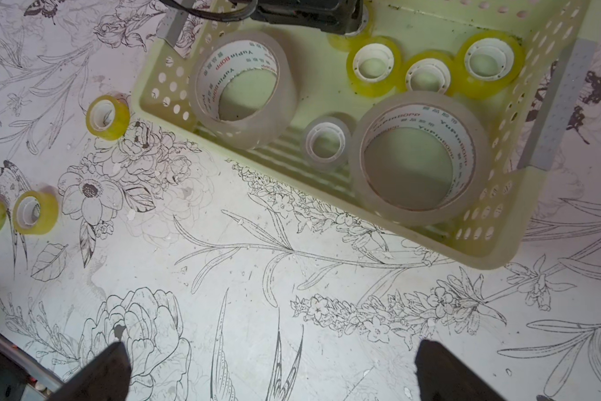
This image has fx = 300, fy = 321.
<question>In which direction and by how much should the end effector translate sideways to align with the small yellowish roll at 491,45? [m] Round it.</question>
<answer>Approximately 0.18 metres right.</answer>
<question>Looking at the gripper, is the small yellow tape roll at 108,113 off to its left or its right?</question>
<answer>Easy: left.</answer>
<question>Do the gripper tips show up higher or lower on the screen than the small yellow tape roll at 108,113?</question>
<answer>In the photo, the gripper tips appear lower than the small yellow tape roll at 108,113.</answer>
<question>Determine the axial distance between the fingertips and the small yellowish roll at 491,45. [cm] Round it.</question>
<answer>22 centimetres more.</answer>
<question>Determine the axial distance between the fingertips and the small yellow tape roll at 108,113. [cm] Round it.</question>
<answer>About 30 centimetres, forward only.</answer>
